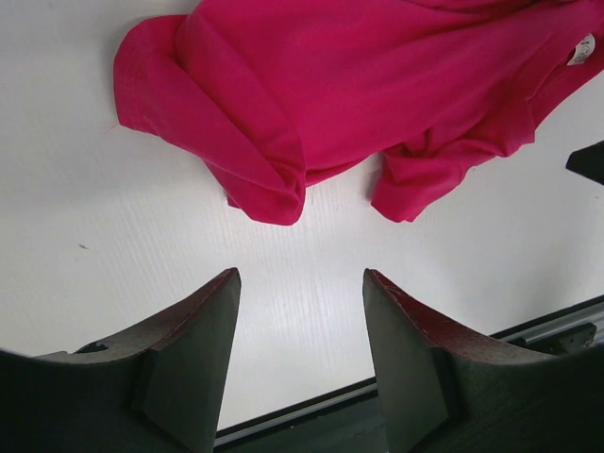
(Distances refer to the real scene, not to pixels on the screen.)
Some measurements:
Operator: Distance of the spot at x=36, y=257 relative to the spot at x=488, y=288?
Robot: approx. 0.496 m
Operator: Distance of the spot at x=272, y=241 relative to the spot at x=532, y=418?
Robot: approx. 0.316 m
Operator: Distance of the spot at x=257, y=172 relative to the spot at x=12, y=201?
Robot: approx. 0.187 m
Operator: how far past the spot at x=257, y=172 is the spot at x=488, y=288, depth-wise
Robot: approx. 0.230 m
